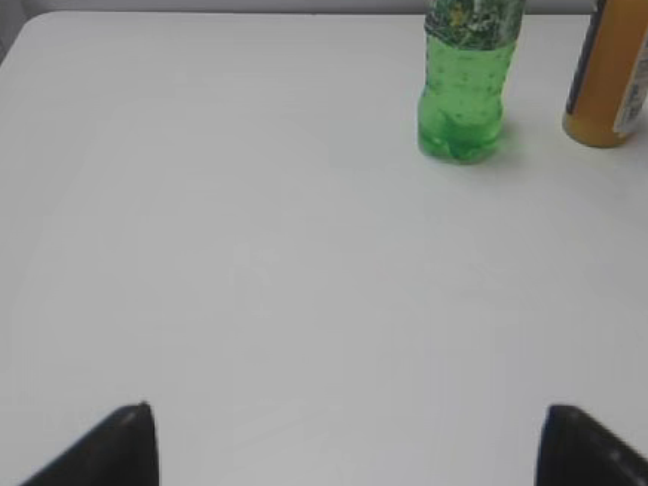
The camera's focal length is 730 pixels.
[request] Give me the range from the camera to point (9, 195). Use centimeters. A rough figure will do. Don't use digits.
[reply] Forty-six centimetres
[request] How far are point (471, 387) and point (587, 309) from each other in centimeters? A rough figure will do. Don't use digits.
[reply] Nine centimetres
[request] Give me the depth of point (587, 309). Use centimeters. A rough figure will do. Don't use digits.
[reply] Forty centimetres
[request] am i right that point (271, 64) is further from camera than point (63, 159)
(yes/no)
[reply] Yes
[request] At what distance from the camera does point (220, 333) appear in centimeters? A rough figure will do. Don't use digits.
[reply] Thirty-nine centimetres
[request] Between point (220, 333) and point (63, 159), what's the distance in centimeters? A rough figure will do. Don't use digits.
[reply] Nineteen centimetres
